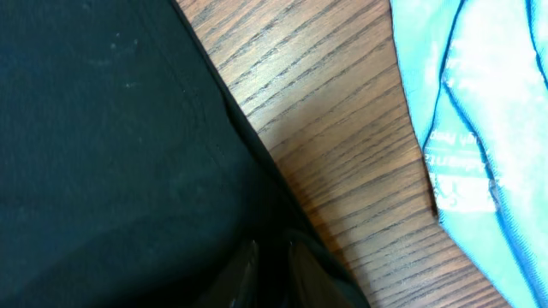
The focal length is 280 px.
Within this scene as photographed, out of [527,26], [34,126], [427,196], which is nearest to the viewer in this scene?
[527,26]

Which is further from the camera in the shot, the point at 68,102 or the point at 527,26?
the point at 68,102

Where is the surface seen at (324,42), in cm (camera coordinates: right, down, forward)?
(2.7, -5.6, 13.9)

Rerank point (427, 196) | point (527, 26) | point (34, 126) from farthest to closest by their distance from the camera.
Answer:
point (34, 126), point (427, 196), point (527, 26)

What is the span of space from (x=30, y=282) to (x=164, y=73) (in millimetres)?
172

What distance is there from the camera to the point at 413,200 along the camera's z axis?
147 millimetres

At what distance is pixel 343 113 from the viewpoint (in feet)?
0.472

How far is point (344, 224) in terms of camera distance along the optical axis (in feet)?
0.503

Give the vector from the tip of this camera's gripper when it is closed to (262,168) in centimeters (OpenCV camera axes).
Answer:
(-0.5, -2.6, 5.9)

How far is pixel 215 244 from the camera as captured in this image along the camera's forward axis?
170mm

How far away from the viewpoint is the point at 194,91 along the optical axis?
0.150 meters

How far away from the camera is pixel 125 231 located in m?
0.176

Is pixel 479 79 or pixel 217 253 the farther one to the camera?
pixel 217 253

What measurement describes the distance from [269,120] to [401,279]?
11.5 cm

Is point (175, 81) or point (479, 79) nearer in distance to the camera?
point (479, 79)

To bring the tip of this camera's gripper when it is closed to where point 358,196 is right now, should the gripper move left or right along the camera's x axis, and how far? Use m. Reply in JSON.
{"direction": "right", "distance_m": 0.047}

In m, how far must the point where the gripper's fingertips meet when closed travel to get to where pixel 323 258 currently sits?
0.073

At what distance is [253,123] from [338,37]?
0.061 metres

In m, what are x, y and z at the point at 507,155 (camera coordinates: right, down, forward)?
(0.105, 0.001, 0.123)

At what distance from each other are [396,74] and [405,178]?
0.176 ft

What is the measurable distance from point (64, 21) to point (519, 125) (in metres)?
0.232

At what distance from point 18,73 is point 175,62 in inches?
3.81

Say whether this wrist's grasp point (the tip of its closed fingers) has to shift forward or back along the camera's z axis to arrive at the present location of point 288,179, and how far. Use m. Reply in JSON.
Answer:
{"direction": "forward", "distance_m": 0.058}

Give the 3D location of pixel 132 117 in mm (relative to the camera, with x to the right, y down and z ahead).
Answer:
(-80, -20, 159)

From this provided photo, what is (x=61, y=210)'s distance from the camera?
178 millimetres

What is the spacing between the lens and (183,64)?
14.9 centimetres

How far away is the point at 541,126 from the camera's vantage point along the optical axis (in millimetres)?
119
